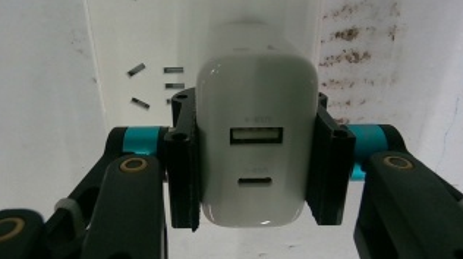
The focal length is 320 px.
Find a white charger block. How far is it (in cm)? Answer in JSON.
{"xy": [257, 104], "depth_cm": 8.5}
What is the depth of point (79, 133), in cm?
16.4
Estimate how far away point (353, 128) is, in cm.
9.2
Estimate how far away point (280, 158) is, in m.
0.091
